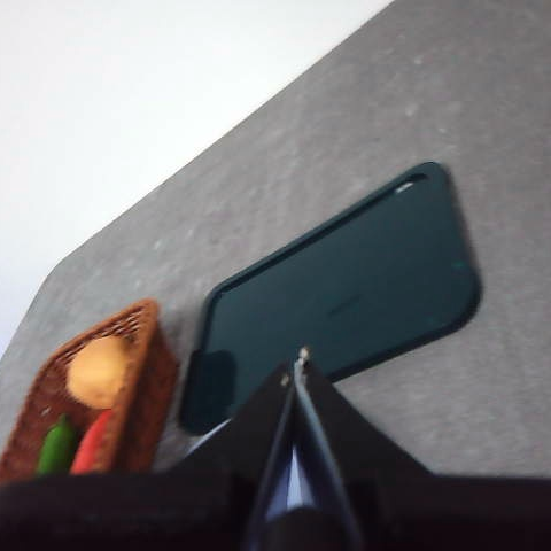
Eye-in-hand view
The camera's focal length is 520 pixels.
Prompt: How far does the potato at 101,370 sit from the gripper fingertips? Use centimetres.
Response: 37.7 centimetres

